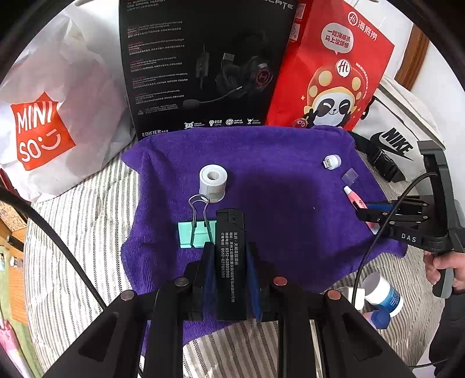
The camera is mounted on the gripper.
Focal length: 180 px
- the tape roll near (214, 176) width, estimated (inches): 1
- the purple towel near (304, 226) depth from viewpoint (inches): 8
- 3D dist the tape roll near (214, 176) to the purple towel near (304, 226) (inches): 5
